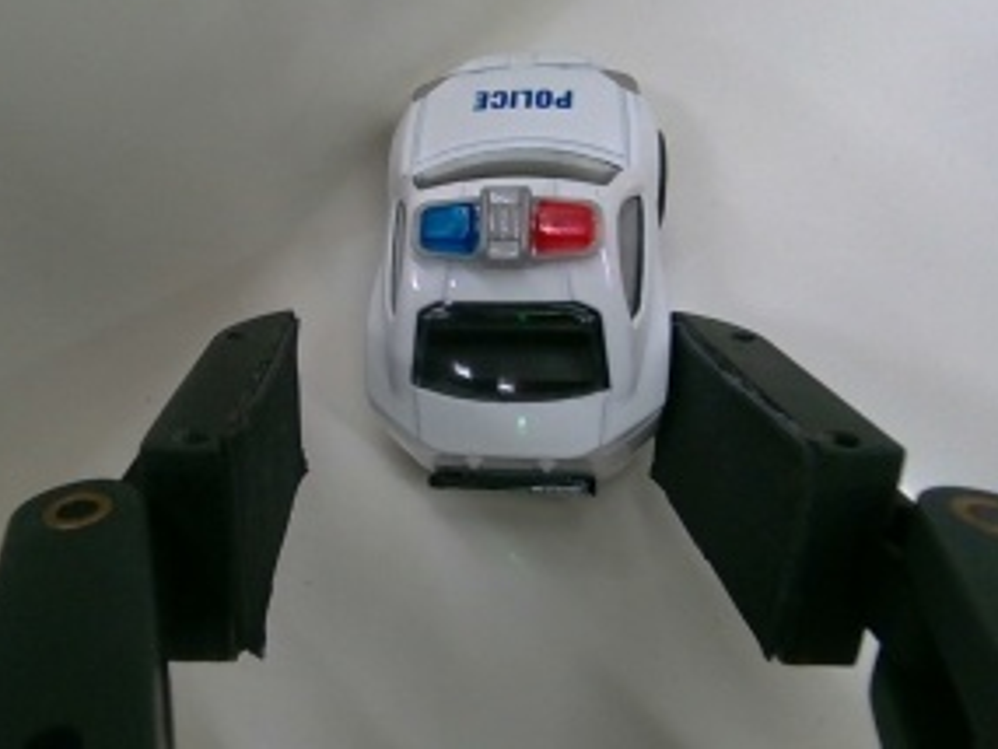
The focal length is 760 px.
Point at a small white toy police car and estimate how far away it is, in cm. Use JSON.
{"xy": [516, 323], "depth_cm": 9.2}
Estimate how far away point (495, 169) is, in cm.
9.6
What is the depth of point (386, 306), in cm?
9.7
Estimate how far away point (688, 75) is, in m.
0.131
